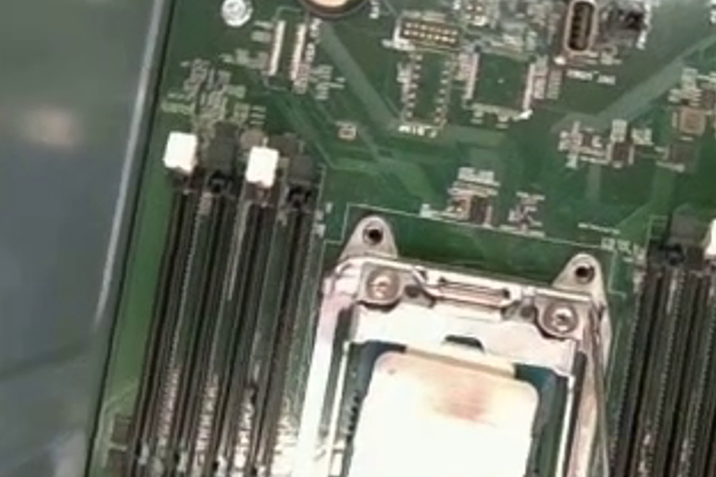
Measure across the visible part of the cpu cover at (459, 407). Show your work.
Physical size ≈ 7.8 cm
Endpoints: (300, 412), (603, 404)
Size in pixels = √((603 − 300)² + (412 − 404)²) = 303 px
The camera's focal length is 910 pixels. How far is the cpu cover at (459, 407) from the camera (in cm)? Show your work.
Depth = focal length × physical size / size in pixels = 910 × 7.8 / 303 = 23.4 cm
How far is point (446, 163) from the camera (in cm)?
24.0
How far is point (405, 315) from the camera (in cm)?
23.2
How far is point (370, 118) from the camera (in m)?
0.240
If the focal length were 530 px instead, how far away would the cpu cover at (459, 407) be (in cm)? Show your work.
Depth = focal length × physical size / size in pixels = 530 × 7.8 / 303 = 13.6 cm
